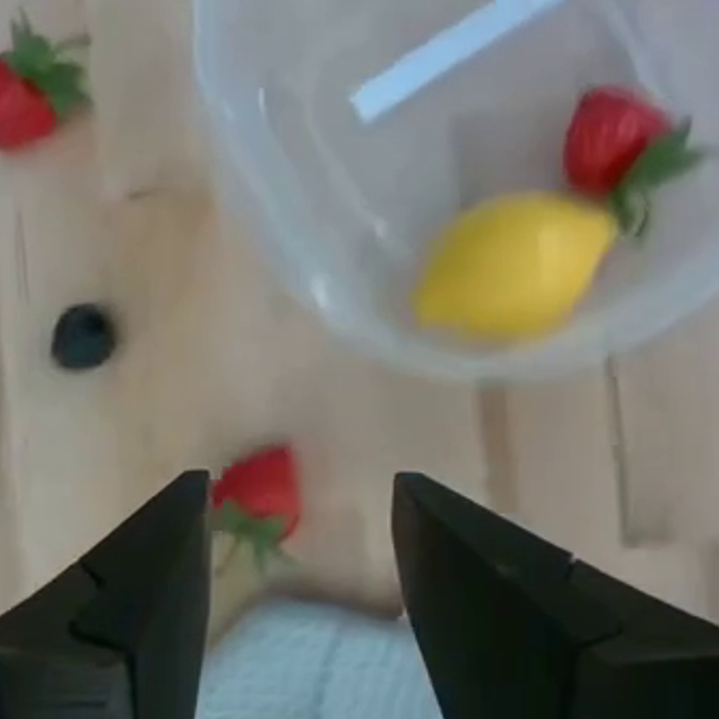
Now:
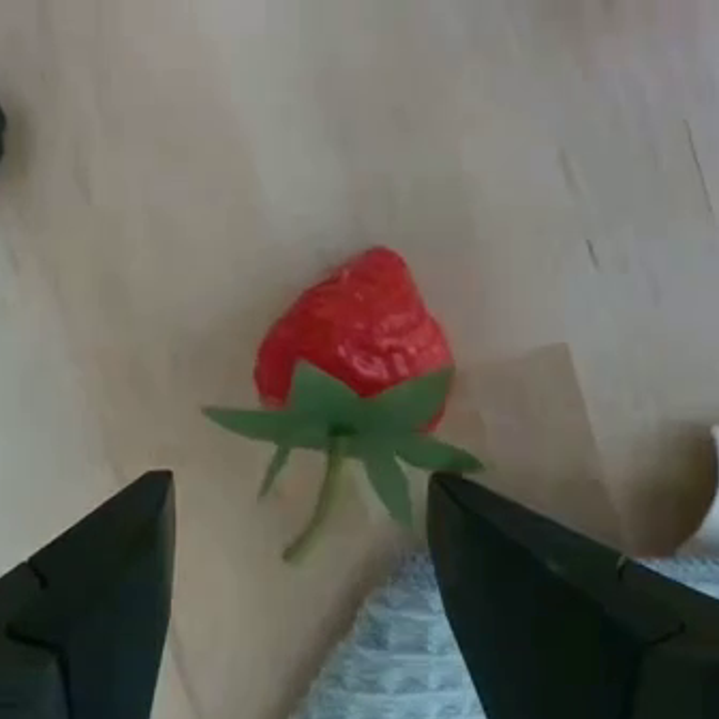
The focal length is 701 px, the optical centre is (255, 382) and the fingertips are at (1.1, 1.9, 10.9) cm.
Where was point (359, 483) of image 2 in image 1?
[248, 555]
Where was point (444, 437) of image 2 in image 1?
[292, 542]
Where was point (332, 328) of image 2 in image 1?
[246, 484]
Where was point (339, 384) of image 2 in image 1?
[244, 509]
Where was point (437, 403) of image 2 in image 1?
[290, 526]
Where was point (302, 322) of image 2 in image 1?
[233, 478]
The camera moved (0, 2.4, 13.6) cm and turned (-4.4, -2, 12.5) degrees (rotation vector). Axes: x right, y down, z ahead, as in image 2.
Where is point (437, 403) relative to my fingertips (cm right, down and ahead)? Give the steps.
Same point in image 1: (290, 526)
Lens distortion: small
Without the rotation = (290, 526) rotated by (4.4, 2, -12.5) degrees = (338, 458)
Disparity in x = 338 − 437 = -99 px
Pixels from centre = 338 − 255 = 83 px
Depth = (focal length × move right − pixels from centre × move ahead) / disparity = (701 × 0 − 83 × 13.6) / (-99) = (0 − 1128.8) / (-99) = -1128.8 / (-99) = 11.4 cm
Right of the camera = (x − centre x) × depth / focal length = (437 − 255) × 11.4 / 701 = 3.0 cm
Down from the camera = (y − centre y) × depth / focal length = (403 − 382) × 11.4 / 701 = 0.3 cm
From the fingertips = (right, down, depth) − fingertips = (3.0, 0.3, 11.4) − (1.1, 1.9, 10.9) = (1.9, -1.6, 0.5) cm
Between the fingers? maybe
